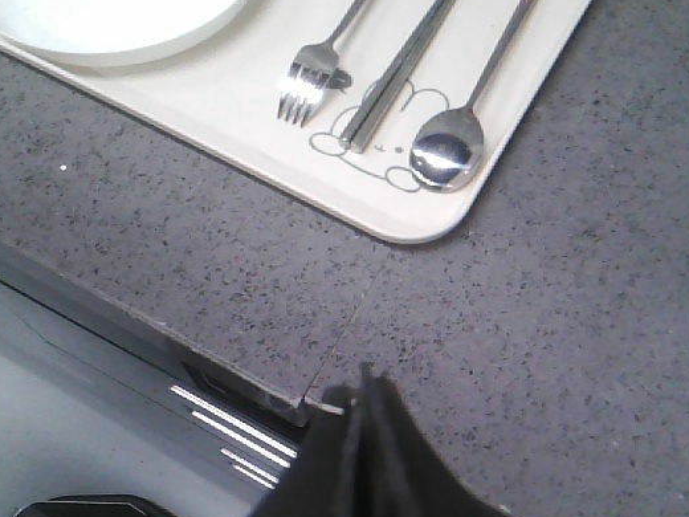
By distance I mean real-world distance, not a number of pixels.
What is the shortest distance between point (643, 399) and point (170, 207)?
0.246 meters

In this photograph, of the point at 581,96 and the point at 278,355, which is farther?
the point at 581,96

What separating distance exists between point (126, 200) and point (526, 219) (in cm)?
20.8

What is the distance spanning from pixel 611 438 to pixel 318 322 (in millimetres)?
139

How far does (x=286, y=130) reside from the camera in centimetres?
36.3

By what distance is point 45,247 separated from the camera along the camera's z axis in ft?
1.084

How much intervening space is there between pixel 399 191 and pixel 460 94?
7.7 centimetres

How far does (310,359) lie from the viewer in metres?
0.301

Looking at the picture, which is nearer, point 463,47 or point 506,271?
point 506,271

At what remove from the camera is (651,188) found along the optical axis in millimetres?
345

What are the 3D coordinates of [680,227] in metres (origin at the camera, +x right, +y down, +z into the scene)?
(0.171, -0.016, 0.333)

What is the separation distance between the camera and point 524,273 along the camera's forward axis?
1.053 ft

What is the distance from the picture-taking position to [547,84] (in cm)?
38.1

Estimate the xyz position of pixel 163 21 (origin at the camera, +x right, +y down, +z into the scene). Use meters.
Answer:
(-0.110, -0.144, 0.400)

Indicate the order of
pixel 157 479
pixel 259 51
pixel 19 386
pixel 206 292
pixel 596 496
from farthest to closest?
1. pixel 19 386
2. pixel 157 479
3. pixel 259 51
4. pixel 206 292
5. pixel 596 496

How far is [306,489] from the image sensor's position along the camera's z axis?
0.080 m

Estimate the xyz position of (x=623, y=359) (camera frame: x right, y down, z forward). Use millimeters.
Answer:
(128, 46, 300)

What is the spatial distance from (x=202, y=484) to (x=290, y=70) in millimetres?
891

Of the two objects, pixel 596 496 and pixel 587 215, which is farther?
pixel 587 215

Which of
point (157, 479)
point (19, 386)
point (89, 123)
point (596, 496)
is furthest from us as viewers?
point (19, 386)

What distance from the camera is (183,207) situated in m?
0.341

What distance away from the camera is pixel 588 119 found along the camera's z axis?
1.206ft

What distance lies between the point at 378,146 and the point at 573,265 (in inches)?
4.72
